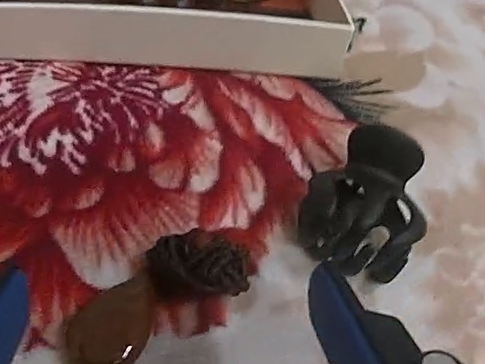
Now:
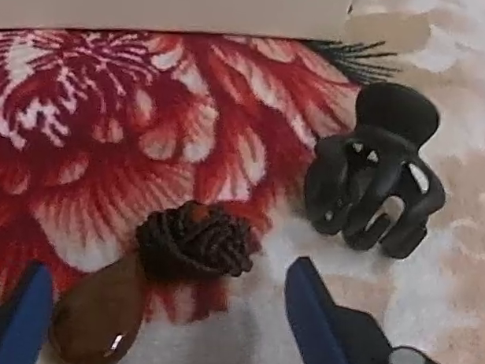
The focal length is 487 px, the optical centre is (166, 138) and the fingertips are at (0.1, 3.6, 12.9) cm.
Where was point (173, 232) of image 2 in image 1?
[180, 255]
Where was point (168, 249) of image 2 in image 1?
[174, 270]
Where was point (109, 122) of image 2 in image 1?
[122, 152]
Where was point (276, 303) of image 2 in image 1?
[277, 318]
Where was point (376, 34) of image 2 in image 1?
[373, 72]
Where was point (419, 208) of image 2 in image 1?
[401, 239]
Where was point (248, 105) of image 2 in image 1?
[250, 139]
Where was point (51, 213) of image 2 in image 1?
[69, 235]
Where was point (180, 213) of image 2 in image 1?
[186, 239]
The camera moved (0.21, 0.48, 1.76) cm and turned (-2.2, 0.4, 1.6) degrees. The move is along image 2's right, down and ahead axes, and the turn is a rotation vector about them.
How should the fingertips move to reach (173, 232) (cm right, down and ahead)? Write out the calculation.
In image 1: (180, 255)
Lens distortion: small
Without the rotation = (180, 255) rotated by (2.2, -0.4, -1.6) degrees = (179, 235)
Disparity in x = 179 - 173 = 6 px, too small to triangulate
Depth by eye ≈ 14.0 cm
Right of the camera = (x - centre x) * depth / focal length = (173 - 166) * 14.0 / 487 = 0.2 cm
Down from the camera = (y - centre y) * depth / focal length = (232 - 138) * 14.0 / 487 = 2.7 cm
From the fingertips = (right, down, depth) - fingertips = (0.2, 2.7, 14.0) - (0.1, 3.6, 12.9) = (0.1, -0.9, 1.1) cm
Would closing now pinch that exact spot? maybe
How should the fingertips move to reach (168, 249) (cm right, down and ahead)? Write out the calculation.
In image 1: (174, 270)
Lens distortion: small
Without the rotation = (174, 270) rotated by (2.2, -0.4, -1.6) degrees = (174, 250)
Disparity in x = 174 - 168 = 6 px, too small to triangulate
Depth by eye ≈ 13.7 cm
Right of the camera = (x - centre x) * depth / focal length = (168 - 166) * 13.7 / 487 = 0.1 cm
Down from the camera = (y - centre y) * depth / focal length = (249 - 138) * 13.7 / 487 = 3.1 cm
From the fingertips = (right, down, depth) - fingertips = (0.1, 3.1, 13.7) - (0.1, 3.6, 12.9) = (0.0, -0.5, 0.8) cm
Would closing now pinch that exact spot? maybe
